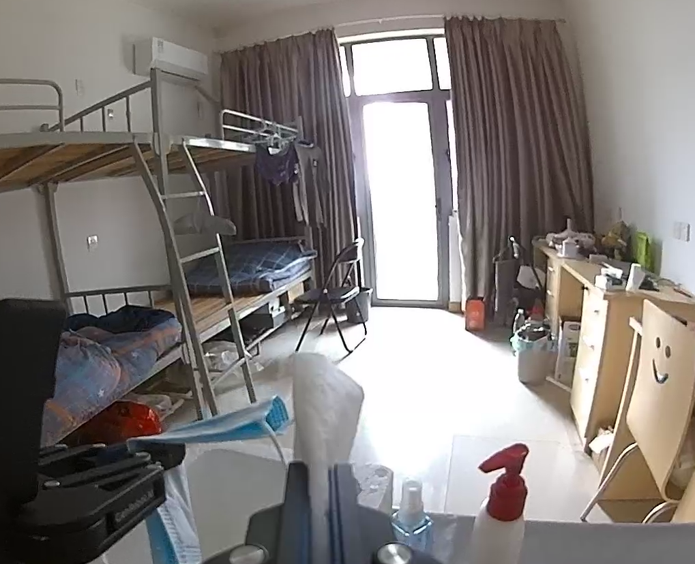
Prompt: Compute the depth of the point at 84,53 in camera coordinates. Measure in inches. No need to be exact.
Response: Roughly 89 inches

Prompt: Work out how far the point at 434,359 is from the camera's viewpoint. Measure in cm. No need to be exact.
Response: Roughly 276 centimeters

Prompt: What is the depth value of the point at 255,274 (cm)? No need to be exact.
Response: Roughly 312 centimeters

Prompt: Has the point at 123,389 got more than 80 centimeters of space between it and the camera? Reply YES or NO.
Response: YES

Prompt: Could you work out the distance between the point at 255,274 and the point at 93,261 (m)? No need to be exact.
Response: Roughly 1.21 meters

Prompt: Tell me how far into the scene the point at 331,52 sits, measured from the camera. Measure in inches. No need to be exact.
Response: Roughly 137 inches

